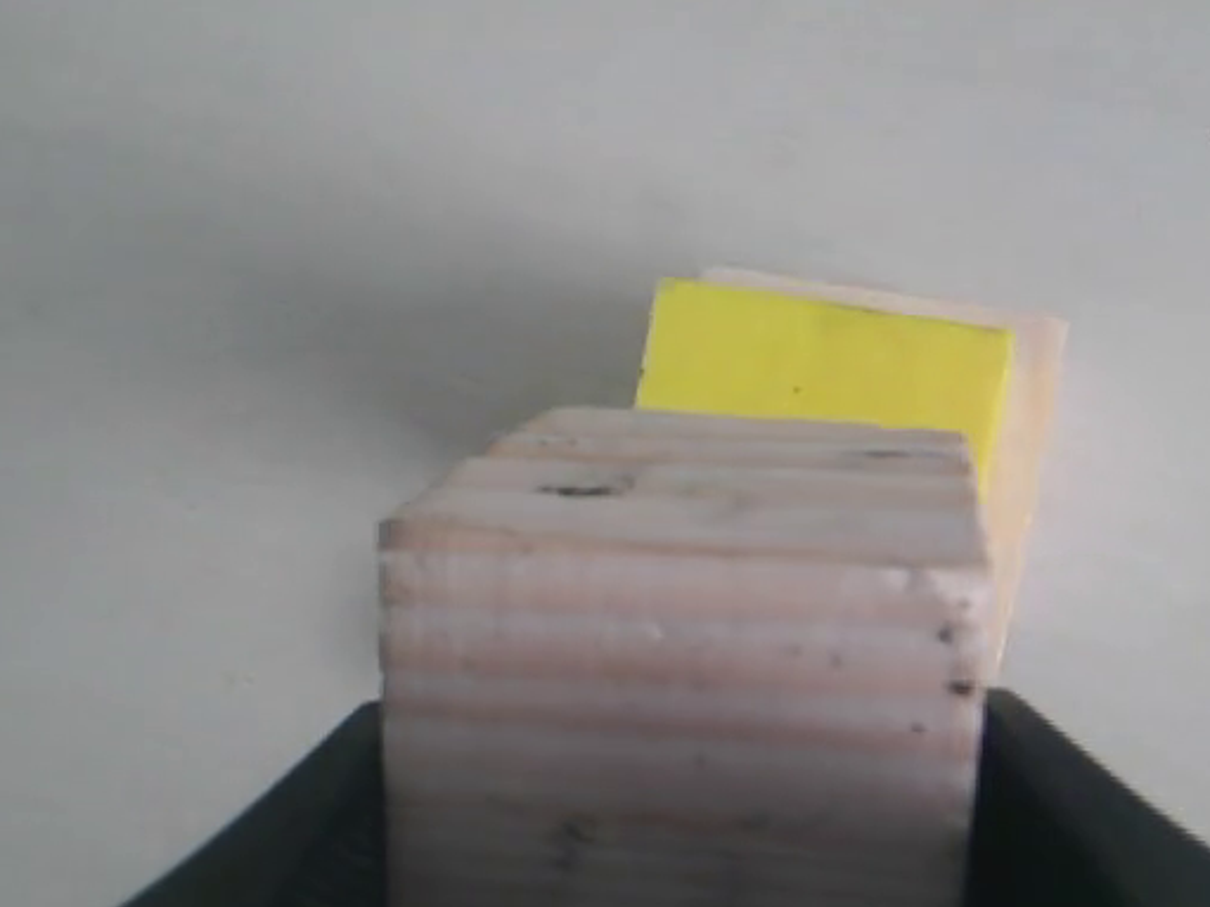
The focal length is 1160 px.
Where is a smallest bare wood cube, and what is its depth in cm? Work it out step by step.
Pixel: (683, 645)
Edge pixels: (386, 723), (974, 762)
Span in the image = √((974 - 386)² + (762 - 723)²) = 589 px
Real span ≈ 4.8 cm
Distance from the camera = focal length · real span / span in the image = 1160 · 4.8 / 589 = 9.5 cm
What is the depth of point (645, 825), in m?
0.09
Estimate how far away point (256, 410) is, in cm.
38.6
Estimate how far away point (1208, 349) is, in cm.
30.5
